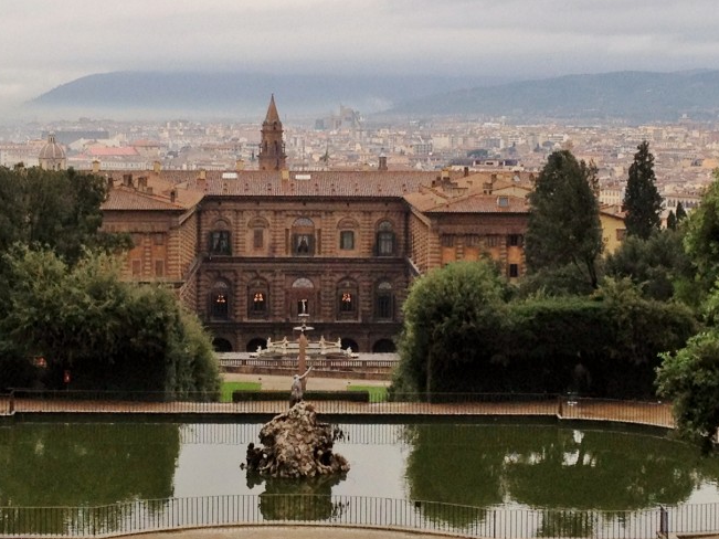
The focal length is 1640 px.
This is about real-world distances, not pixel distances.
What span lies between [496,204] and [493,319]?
119ft

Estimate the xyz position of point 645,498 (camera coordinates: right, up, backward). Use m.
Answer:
(5.64, -4.52, -32.62)

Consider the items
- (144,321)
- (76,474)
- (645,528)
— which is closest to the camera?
(645,528)

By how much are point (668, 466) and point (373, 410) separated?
8.02m

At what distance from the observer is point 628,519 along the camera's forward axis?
97.9 ft

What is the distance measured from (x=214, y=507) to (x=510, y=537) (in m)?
5.99

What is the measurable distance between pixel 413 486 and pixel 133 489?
18.6ft

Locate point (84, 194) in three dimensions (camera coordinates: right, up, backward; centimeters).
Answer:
(-953, 258, -5649)

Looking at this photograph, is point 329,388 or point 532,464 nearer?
point 532,464

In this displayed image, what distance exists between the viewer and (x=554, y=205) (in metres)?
59.5

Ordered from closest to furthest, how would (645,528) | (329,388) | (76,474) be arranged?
(645,528)
(76,474)
(329,388)

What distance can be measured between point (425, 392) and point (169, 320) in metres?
7.04

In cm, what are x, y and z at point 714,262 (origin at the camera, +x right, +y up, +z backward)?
(587, 12, -2745)

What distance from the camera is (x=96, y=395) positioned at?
42373 mm

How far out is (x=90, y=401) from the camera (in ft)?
138

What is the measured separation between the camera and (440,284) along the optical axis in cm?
4401

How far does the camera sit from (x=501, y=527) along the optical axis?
95.3 ft

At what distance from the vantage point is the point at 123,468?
35.0m

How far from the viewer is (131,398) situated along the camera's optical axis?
139 feet

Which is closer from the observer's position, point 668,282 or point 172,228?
point 668,282

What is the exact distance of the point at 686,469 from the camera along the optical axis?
35142mm

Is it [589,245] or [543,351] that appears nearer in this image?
[543,351]

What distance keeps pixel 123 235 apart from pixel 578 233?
16.3 m
